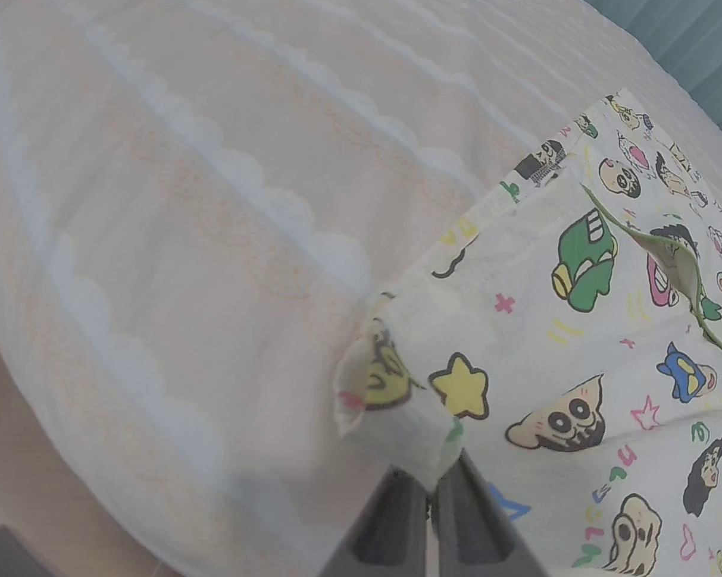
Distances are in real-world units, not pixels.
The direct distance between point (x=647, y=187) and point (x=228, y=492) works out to 32.6 centimeters.
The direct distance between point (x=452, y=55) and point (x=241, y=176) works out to 19.0 centimeters.
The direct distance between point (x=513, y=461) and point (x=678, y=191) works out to 30.9 centimeters.
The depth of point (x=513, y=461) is 9.2 centimeters.
